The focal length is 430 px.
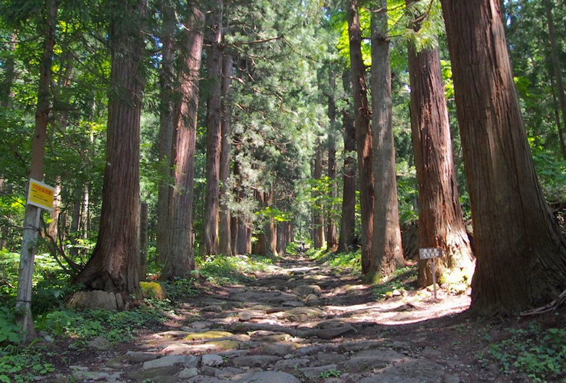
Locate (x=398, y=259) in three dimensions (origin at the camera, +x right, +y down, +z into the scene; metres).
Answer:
(2.96, 1.74, 10.93)

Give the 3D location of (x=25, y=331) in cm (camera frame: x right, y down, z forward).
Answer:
(-286, 156, 473)

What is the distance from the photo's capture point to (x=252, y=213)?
20.2 metres

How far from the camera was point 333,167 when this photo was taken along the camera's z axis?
2683 cm

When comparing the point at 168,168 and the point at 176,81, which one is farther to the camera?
the point at 168,168

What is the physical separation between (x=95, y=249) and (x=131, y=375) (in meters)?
3.74

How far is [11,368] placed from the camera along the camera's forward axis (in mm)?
3873

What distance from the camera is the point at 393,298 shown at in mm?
8711

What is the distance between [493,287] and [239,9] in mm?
14925

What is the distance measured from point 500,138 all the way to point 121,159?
5964mm

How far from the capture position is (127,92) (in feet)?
23.0

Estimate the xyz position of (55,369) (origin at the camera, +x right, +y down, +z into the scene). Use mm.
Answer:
(-2236, 1755, 4188)

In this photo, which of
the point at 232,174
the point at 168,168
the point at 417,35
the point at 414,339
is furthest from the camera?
the point at 232,174

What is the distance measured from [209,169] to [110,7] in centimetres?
1080

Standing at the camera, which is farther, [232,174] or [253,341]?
[232,174]

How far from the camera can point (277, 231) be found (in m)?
36.6

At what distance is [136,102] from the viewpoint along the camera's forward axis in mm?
7480

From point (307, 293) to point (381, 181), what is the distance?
356 cm

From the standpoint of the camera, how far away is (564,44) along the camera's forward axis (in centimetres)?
1842

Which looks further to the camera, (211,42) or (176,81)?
(211,42)

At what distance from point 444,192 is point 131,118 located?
20.5 feet

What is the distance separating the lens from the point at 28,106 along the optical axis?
6086mm

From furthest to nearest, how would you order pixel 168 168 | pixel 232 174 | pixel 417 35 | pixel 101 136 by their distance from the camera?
pixel 232 174 → pixel 101 136 → pixel 168 168 → pixel 417 35
